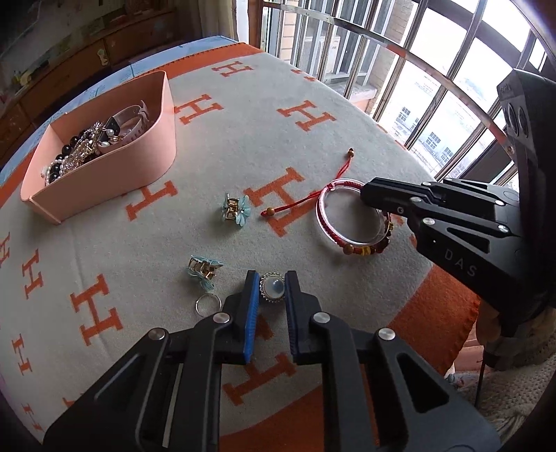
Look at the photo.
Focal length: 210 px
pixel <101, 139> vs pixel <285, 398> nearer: pixel <285, 398>
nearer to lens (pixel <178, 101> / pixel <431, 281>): pixel <431, 281>
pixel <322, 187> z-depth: 6 inches
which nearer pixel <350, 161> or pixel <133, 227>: pixel <133, 227>
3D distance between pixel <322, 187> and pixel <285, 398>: 6 inches
